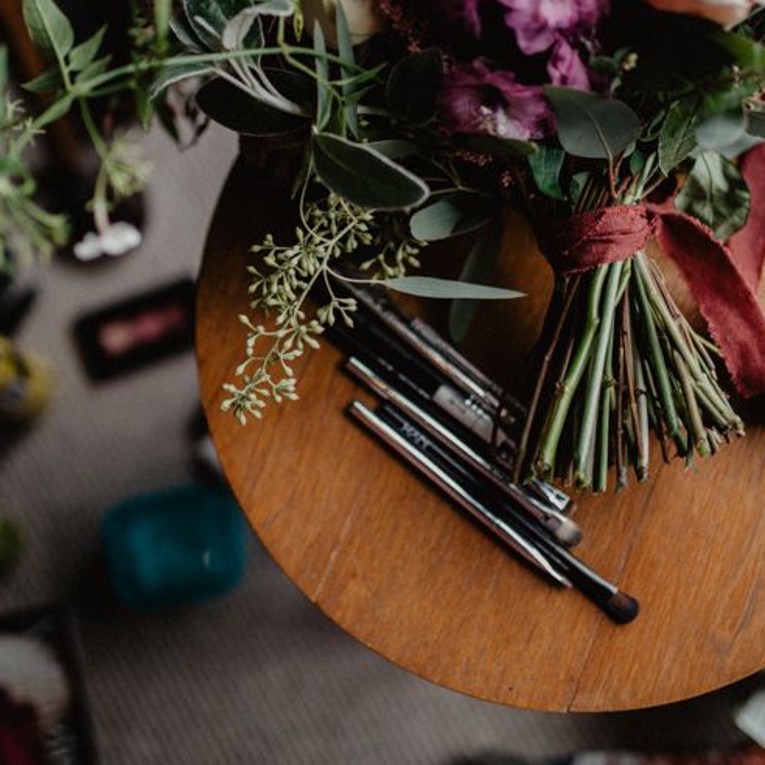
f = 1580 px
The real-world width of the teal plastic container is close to 9.9 centimetres.
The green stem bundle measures 9.6 centimetres across.
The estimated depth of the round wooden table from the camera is 80.1 centimetres.
